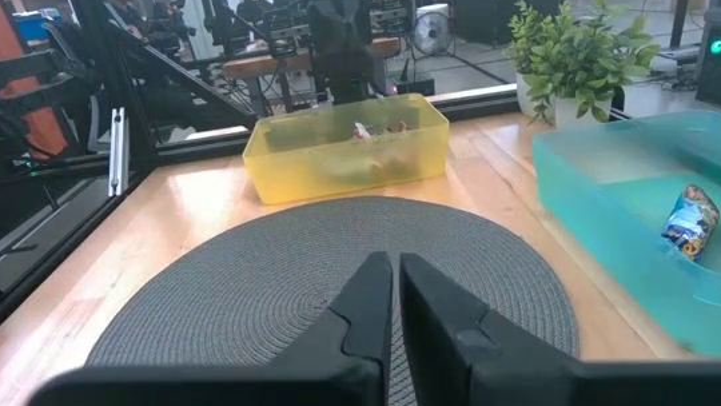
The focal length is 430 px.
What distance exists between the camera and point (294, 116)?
2.210 feet

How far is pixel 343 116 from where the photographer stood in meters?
0.679

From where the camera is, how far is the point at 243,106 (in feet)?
2.390

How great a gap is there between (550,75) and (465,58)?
5.170m

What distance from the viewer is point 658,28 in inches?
168.54

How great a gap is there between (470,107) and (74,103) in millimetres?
699

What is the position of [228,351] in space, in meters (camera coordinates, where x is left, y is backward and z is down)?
(0.099, -0.322, 0.112)

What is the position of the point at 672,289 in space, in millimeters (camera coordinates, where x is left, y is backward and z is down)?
(-194, -262, 53)

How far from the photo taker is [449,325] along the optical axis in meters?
0.070

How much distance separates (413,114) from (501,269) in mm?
374

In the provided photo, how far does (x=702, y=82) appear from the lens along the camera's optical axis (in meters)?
3.184

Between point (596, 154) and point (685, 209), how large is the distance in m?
0.118

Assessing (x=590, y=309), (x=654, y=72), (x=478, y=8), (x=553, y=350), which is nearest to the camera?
(x=553, y=350)

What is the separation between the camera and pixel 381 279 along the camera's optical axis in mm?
85

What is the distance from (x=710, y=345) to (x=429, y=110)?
17.04 inches

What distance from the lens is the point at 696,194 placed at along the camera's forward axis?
0.368 meters

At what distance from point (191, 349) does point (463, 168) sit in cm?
38.5

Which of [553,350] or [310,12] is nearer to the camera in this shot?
[553,350]

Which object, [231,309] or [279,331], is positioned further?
[231,309]

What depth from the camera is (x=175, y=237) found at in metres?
0.506

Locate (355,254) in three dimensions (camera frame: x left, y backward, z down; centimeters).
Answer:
(0.4, -41.3, 4.9)

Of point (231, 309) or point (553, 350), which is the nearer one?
point (553, 350)

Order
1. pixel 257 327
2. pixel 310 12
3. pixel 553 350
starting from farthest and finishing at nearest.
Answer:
pixel 310 12 > pixel 257 327 > pixel 553 350
